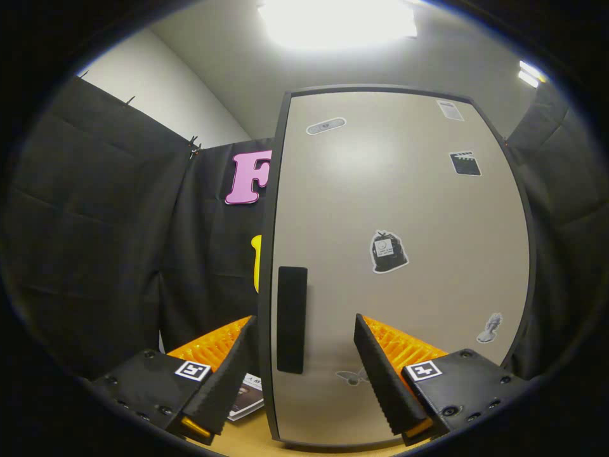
how far away is the cabinet door @ 408,266 from the black handle @ 292,317
Give it in millimetres.

136 millimeters

What's the camera's distance to the cabinet door @ 408,266 (millimetres)?

194 millimeters

Where along the depth axis is the black handle @ 292,317, counting from the camera (millimetres)?

183 millimeters

Quick one: depth of the point at 347,304 (millimetres)?

200 millimeters

